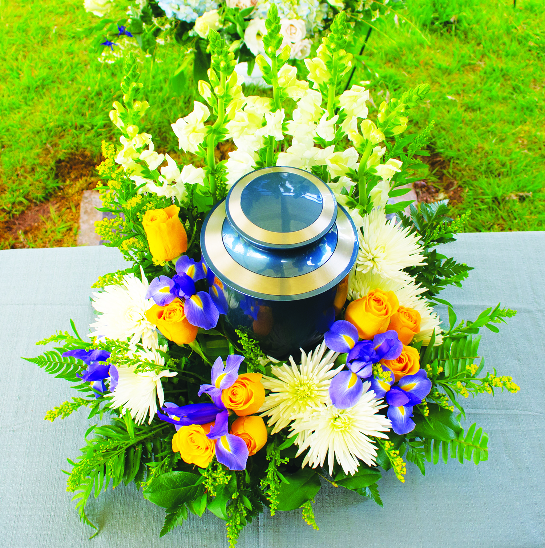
Would a ruler show the blue metal urn at [281, 257] as wider than 4.7 inches?
1: Yes
2: No
=> 1
What's the physical length of the purple iris flower at [358, 361]?
1: 4.1 inches
2: 8.0 inches
3: 2.1 inches
=> 1
From this vantage point, how far off is the purple iris flower at [358, 361]?
1: 27.1 inches
2: 40.2 inches
=> 1
Can you estimate how wide the white chrysanthemum at [343, 433] actually is?
1: 4.3 inches
2: 7.0 inches
3: 2.7 inches
4: 1.6 inches
=> 1
How far is the purple iris flower at [358, 361] from the blue metal urn at [281, 257]?
1: 22.6 inches
2: 6.2 inches
3: 11.9 inches
=> 2
